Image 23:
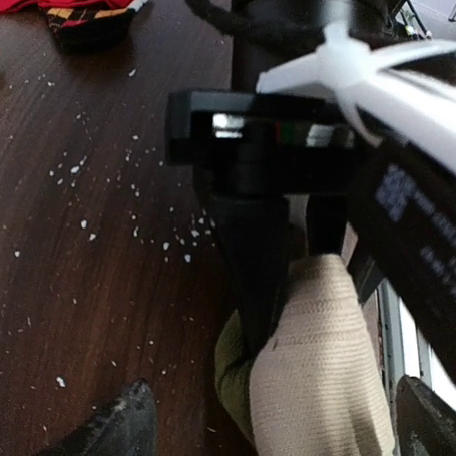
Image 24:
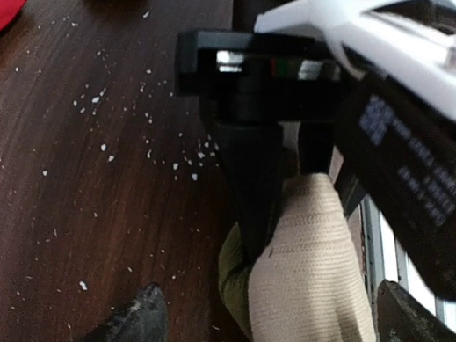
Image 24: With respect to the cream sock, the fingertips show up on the left side of the frame.
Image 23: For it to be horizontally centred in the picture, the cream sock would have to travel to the left.
